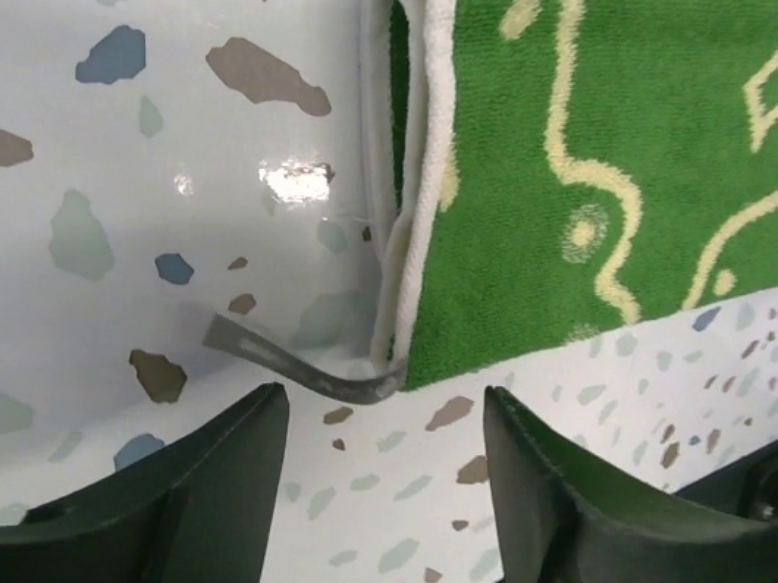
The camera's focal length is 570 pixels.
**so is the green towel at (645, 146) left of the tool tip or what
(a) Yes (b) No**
b

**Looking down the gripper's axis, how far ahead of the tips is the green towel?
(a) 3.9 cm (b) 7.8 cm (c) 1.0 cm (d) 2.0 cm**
b

